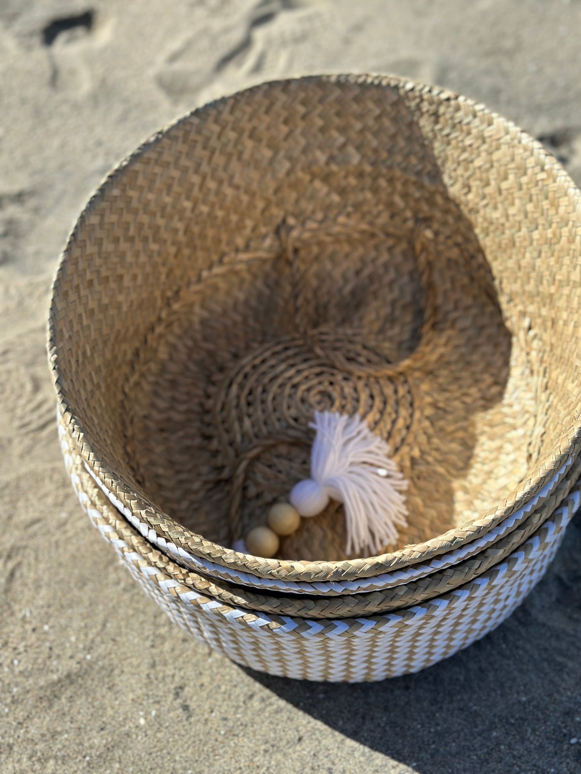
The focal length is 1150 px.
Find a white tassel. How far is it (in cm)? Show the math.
Position in the image: (353, 482)
Endpoints: (319, 411), (382, 546)
Size in pixels = sqrt((382 - 319)**2 + (546 - 411)**2) = 149 px
Real size ~ 9.0 cm
Depth = focal length * real size / size in pixels = 1150 * 9.0 / 149 = 69.5 cm
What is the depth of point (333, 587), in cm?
55.6
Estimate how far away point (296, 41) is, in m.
0.99
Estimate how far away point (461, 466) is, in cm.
72.1
